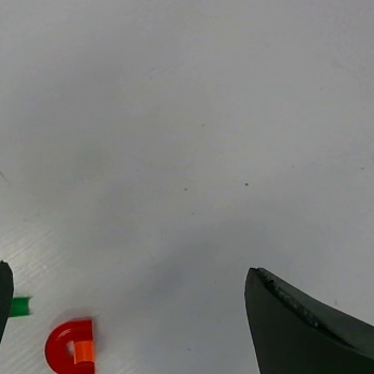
How much do the fingers need to go left or right to get in line with the green lego at (22,307)?
=> Left: 96 millimeters.
What's the left-right separation from the fingertips to the red arch lego at (72,350)?
=> Left: 54 millimeters.
Moving forward 30 millimeters along where it's aimed, does the hand stay short of the green lego at (22,307)?
=> Yes.
How far ahead of the fingertips is the red arch lego at (72,350), measured along the gripper's pointing direction?
=> 56 millimeters.
